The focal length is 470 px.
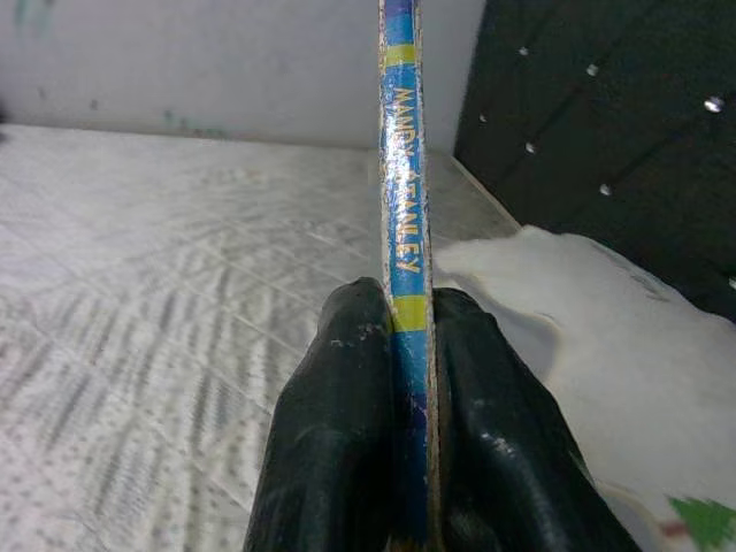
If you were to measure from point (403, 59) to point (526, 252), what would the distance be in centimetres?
58.6

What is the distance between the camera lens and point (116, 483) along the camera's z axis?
453 mm

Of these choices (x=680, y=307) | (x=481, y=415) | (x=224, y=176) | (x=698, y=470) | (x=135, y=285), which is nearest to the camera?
(x=481, y=415)

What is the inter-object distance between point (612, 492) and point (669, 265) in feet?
1.44

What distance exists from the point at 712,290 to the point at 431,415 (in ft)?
2.36

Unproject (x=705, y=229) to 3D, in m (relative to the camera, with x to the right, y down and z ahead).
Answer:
(0.458, -0.064, 0.641)

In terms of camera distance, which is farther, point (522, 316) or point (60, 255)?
point (60, 255)

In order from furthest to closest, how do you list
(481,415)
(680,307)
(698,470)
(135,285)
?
(135,285) > (680,307) > (698,470) > (481,415)

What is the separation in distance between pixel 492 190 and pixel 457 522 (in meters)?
1.21

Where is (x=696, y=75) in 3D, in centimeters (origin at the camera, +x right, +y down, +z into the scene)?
(45.4, -28.2, 65.3)

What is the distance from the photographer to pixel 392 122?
10.2 centimetres

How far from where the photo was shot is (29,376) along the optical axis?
54.9 cm

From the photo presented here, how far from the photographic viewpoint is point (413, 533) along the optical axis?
6.7 centimetres

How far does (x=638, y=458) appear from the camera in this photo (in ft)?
1.30

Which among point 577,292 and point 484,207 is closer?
point 577,292

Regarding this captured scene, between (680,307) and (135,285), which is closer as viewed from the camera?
(680,307)

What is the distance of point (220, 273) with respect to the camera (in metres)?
0.78

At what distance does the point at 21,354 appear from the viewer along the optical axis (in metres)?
0.57

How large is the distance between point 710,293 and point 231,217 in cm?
81.7

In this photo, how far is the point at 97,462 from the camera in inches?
18.39

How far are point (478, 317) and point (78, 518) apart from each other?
0.49m

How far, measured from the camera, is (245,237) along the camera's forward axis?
0.89 meters

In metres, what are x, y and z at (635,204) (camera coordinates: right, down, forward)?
(0.428, -0.117, 0.758)
